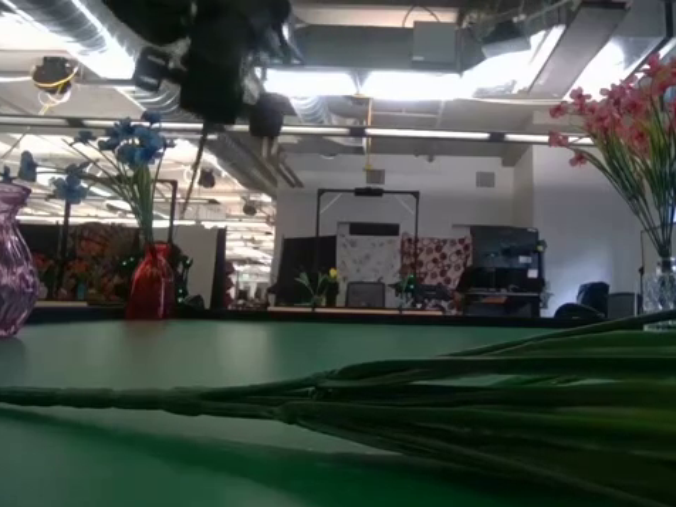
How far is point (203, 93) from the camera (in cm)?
56.4
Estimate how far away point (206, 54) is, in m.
0.485
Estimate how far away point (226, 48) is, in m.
0.502
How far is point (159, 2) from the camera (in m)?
0.466
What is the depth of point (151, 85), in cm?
57.8
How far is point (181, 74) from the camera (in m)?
0.594
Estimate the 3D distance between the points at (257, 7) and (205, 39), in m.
0.076
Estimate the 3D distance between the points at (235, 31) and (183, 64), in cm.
7.1
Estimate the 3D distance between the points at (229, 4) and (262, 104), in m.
0.134
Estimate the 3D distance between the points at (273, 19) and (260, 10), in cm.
2.0
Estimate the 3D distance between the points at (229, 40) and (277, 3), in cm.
8.5
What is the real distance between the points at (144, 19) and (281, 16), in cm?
15.1
